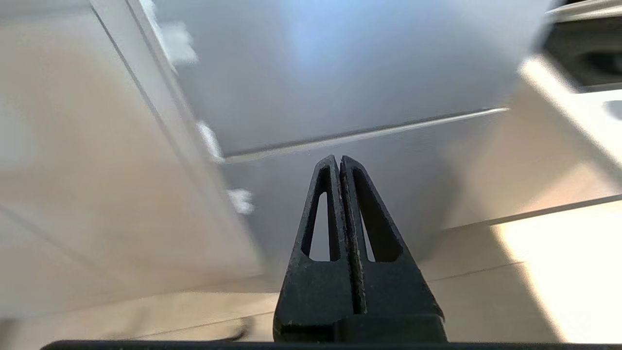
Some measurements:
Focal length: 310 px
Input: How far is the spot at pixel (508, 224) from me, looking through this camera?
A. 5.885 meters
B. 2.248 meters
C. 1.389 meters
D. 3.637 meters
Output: C. 1.389 meters
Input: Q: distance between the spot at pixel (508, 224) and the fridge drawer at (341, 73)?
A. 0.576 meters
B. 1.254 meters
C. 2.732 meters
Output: B. 1.254 meters
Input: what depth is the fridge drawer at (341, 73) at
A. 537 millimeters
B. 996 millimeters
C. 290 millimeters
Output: A. 537 millimeters
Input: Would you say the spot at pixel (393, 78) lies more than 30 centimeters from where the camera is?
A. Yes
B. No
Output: A. Yes
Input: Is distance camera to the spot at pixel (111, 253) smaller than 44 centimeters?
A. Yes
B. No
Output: B. No
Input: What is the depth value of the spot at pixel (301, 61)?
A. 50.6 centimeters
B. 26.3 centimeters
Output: A. 50.6 centimeters
